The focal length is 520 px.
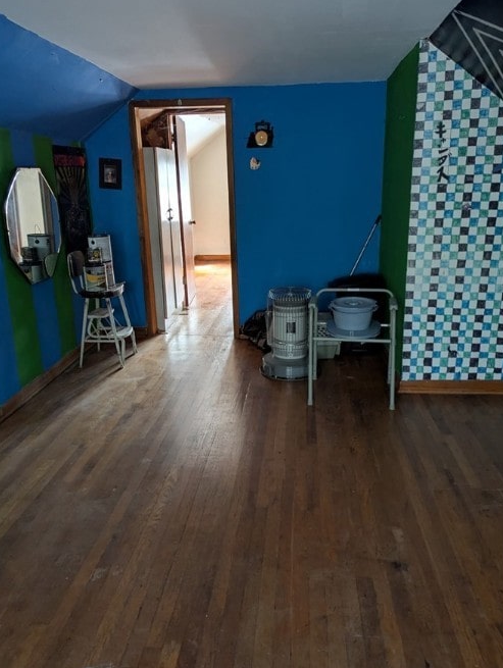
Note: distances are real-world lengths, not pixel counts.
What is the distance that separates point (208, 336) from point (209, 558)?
3.01 metres

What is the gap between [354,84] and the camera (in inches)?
163

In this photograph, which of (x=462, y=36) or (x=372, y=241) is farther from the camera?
(x=372, y=241)

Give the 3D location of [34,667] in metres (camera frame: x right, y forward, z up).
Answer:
(-0.67, 1.59, -1.02)

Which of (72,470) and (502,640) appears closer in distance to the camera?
(502,640)

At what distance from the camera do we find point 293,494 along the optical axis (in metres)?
2.41

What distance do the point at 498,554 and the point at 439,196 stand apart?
208 centimetres

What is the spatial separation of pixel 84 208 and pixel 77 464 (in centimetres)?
249

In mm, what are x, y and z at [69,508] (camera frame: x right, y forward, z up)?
(-827, 2353, -794)

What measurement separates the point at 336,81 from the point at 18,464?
3585mm

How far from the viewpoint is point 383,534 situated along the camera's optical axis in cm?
212

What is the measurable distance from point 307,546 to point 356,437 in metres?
0.97

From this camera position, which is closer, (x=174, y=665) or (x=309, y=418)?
(x=174, y=665)

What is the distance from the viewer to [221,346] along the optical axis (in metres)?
4.58

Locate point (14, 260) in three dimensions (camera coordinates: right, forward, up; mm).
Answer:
(-1534, 3349, 476)

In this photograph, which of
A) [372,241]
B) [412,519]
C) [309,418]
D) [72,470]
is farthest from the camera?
[372,241]

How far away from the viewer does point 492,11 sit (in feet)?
7.16

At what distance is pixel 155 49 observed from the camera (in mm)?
2948

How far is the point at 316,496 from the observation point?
7.85ft

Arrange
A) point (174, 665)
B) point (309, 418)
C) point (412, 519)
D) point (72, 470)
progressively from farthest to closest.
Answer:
point (309, 418) → point (72, 470) → point (412, 519) → point (174, 665)

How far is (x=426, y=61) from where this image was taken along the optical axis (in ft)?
9.68

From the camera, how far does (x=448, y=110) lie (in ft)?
9.93

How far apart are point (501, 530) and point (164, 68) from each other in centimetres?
335
